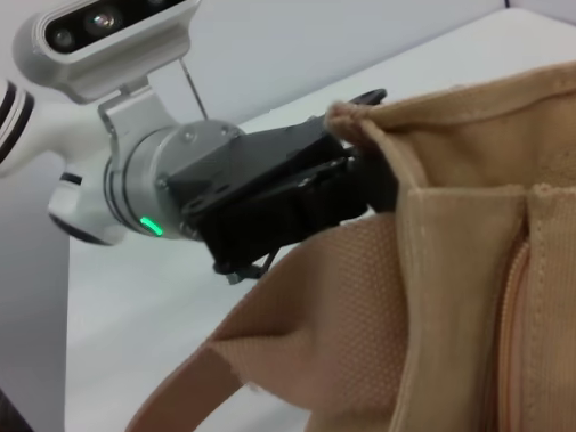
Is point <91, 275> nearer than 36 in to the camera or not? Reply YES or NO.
YES
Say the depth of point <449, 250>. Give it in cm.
about 17 cm
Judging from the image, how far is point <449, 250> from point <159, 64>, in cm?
about 22 cm
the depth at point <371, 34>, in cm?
about 89 cm
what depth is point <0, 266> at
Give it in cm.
about 90 cm
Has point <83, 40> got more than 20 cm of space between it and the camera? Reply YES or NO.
YES
